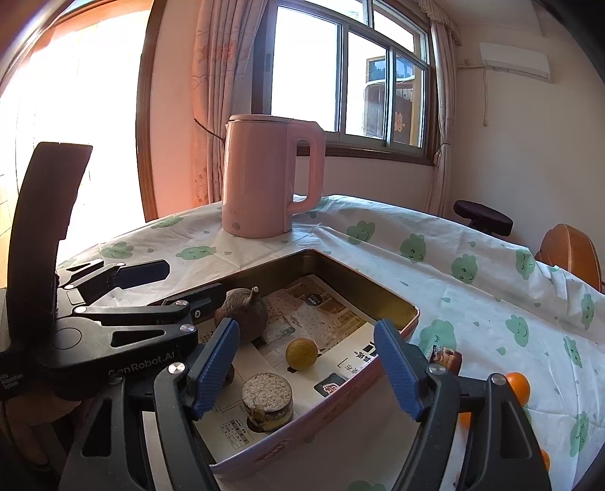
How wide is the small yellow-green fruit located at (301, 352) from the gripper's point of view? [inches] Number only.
1.0
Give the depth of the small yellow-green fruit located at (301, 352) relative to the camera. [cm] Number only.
16.7
